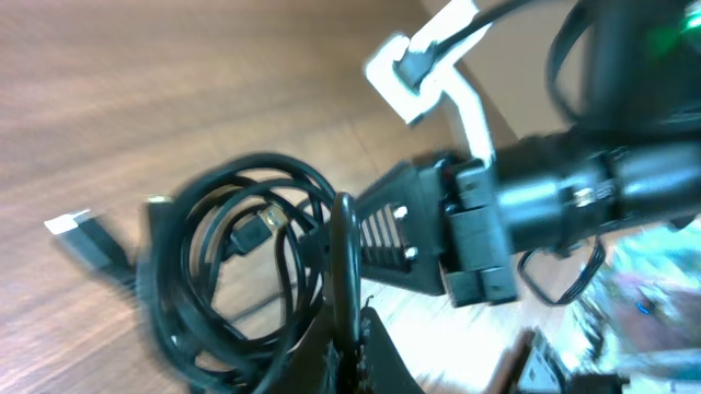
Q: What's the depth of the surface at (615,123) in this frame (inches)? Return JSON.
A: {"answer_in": 5.9}
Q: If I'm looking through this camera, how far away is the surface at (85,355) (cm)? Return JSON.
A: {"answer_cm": 27.5}
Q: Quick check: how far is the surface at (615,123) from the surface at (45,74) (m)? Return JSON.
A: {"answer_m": 0.459}
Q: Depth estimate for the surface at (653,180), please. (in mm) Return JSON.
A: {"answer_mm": 155}
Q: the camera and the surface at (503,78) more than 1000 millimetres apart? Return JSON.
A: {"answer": false}
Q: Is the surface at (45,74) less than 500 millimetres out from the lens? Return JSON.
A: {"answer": true}
